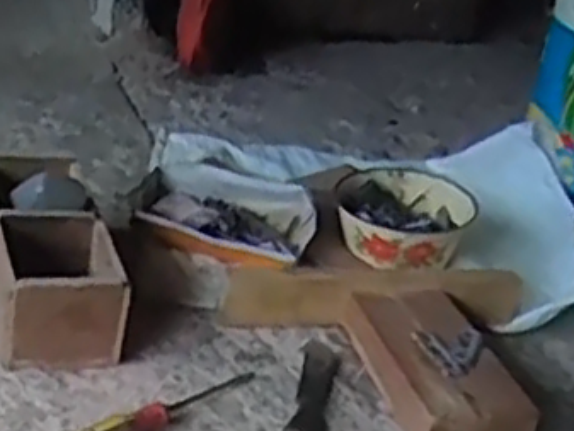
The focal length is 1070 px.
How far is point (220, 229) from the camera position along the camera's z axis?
4.413 ft

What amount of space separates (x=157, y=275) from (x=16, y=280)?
21.8 cm

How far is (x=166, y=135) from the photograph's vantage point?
1.61m

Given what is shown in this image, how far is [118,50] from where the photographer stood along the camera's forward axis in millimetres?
1906

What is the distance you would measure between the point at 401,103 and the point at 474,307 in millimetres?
732

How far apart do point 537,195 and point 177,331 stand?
1.973ft

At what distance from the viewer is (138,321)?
1175mm

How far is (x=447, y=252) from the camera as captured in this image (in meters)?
1.38

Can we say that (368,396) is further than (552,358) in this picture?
No

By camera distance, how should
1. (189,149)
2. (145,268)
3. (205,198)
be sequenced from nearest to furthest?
1. (145,268)
2. (205,198)
3. (189,149)

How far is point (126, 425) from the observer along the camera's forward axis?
1005 mm

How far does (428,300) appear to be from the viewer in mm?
1240

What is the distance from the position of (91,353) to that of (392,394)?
318 mm

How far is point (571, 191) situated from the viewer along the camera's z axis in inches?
60.75

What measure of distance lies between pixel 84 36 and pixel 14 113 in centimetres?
36.6

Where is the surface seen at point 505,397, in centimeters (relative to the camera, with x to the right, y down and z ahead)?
(21.7, 18.2, 107.2)

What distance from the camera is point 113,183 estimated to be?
57.79 inches

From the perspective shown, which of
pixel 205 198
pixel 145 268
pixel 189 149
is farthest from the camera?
pixel 189 149

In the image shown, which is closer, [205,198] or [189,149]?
[205,198]

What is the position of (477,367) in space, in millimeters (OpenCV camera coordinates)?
(198, 158, 1119)

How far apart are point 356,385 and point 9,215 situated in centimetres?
41.7

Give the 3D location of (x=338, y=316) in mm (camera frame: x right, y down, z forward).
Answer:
(58, 115, 1232)

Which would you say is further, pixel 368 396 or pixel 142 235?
pixel 142 235
